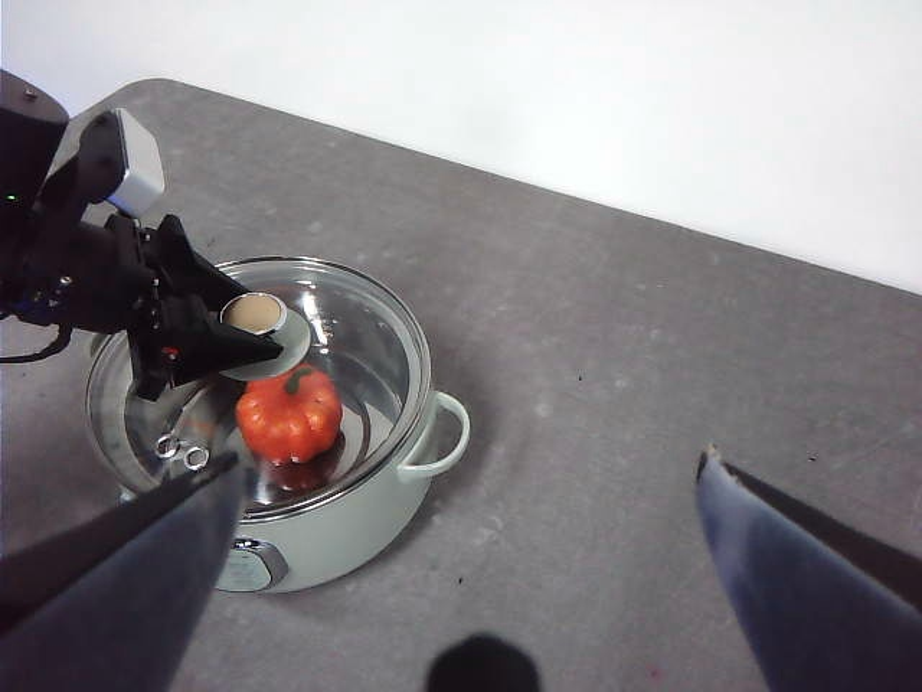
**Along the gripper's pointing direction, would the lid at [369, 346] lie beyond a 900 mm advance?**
no

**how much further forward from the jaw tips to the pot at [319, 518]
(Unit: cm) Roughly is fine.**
24 cm

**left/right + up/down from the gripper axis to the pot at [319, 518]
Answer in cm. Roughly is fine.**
left: 10 cm / down: 19 cm

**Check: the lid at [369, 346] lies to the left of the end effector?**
yes

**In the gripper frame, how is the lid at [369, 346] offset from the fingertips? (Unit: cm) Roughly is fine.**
left: 9 cm / down: 13 cm / forward: 41 cm

